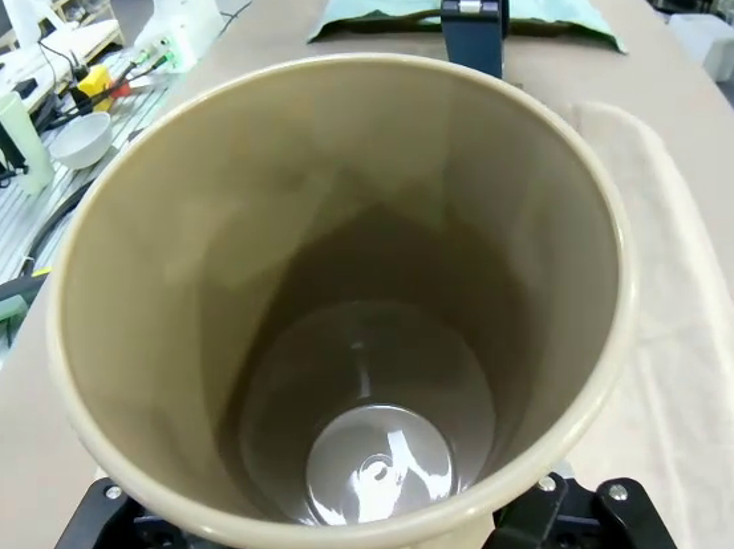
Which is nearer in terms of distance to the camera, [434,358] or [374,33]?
[434,358]

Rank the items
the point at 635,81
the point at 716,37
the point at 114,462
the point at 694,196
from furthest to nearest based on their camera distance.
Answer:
1. the point at 716,37
2. the point at 635,81
3. the point at 694,196
4. the point at 114,462

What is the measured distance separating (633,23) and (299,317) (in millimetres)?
599

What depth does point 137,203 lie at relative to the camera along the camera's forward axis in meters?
0.102

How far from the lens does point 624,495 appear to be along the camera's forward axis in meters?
0.085

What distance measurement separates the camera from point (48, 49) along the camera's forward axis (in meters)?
0.857

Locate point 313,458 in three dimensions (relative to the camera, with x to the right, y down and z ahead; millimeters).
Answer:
(-19, 67, 167)

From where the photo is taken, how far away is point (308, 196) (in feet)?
0.439

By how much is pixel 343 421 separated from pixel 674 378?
0.553 ft

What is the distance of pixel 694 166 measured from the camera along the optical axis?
320 mm

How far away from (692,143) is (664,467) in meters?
0.291

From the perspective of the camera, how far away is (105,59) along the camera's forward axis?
952 mm

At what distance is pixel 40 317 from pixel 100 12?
11.567 ft

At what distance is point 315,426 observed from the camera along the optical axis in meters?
0.169

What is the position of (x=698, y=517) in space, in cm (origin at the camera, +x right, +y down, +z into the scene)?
(15.0, 10.9, 16.0)

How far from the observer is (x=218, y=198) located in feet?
0.397

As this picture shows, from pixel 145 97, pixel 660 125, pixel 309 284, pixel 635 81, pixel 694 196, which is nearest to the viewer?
pixel 309 284

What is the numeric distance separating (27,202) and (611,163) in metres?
0.798

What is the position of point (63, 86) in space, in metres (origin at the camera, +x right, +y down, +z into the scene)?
(-0.662, -0.413, 0.849)

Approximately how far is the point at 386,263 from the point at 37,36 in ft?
3.467

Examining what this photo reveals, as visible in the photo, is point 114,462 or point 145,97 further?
point 145,97

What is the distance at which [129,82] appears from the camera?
0.757 m

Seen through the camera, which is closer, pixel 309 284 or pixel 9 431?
pixel 309 284
